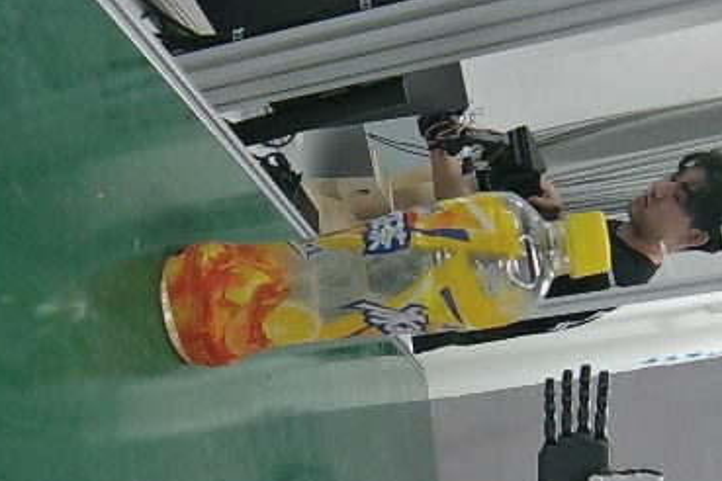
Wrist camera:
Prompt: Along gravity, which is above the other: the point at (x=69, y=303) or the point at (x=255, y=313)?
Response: the point at (x=255, y=313)

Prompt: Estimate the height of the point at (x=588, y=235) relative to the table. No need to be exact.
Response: 21 cm

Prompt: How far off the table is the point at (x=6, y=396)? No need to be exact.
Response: 0 cm

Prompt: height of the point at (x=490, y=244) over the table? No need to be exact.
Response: 17 cm

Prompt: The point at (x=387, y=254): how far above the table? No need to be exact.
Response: 12 cm

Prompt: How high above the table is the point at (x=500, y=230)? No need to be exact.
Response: 17 cm

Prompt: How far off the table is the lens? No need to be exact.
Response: 17 cm

